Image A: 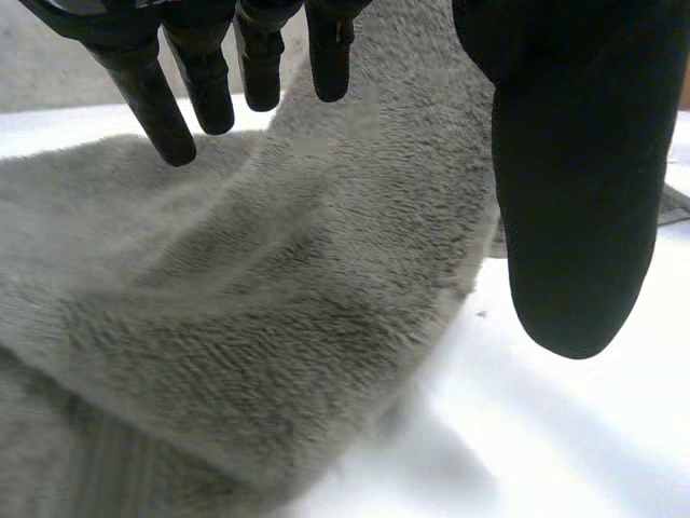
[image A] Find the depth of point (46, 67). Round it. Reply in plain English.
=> Point (46, 67) has a depth from the camera of 60 centimetres.
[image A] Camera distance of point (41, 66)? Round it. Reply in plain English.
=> The camera depth at point (41, 66) is 60 centimetres.
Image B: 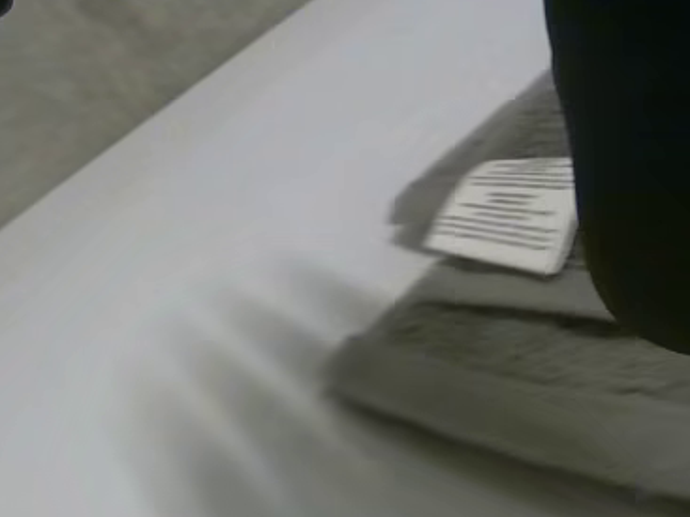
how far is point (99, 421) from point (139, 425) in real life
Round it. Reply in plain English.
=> The 3D distance between point (139, 425) and point (99, 421) comes to 3 centimetres.
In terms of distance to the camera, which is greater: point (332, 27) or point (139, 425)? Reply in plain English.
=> Of point (332, 27) and point (139, 425), the one with the larger depth is point (332, 27).
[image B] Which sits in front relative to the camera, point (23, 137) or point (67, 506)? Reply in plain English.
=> For point (23, 137) versus point (67, 506), closer to the camera is point (67, 506).
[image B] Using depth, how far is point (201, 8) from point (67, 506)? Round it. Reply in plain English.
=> The segment joining point (201, 8) and point (67, 506) has a length of 48 centimetres.
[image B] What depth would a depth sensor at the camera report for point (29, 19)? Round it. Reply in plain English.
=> Point (29, 19) appears at a camera distance of 60 centimetres.
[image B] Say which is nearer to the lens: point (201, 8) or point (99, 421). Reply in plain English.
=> For point (201, 8) versus point (99, 421), closer to the camera is point (99, 421).
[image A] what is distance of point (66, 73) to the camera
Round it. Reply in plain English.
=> Looking through the camera, point (66, 73) is about 61 centimetres away.
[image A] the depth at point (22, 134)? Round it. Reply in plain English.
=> Seen from the camera, point (22, 134) lies at a depth of 55 centimetres.
